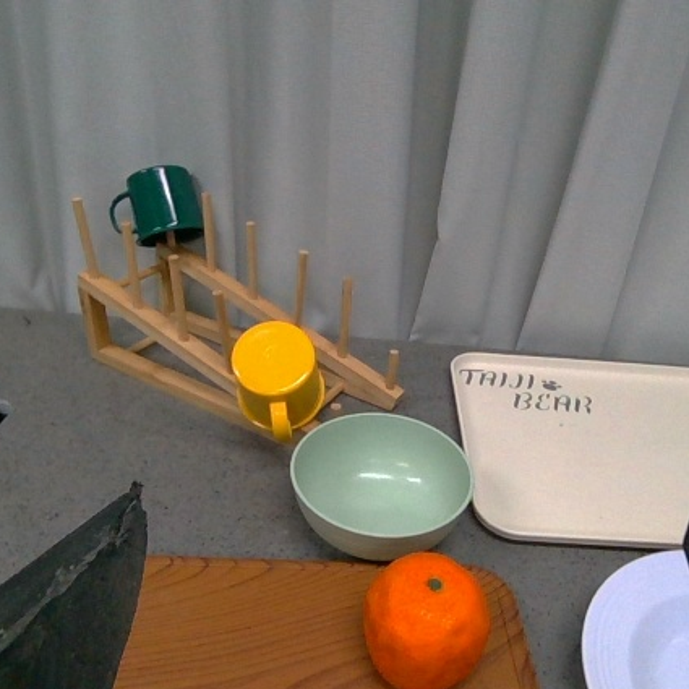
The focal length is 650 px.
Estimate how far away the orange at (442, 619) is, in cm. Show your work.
Real size ≈ 7.1 cm
Edges: (365, 635), (487, 610)
Apparent size = √((487 - 365)² + (635 - 610)²) = 125 px
Depth = focal length × real size / apparent size = 650 × 7.1 / 125 = 36.9 cm
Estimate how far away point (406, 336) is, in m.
0.766
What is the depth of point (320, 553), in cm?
48.6
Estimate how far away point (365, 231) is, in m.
0.686
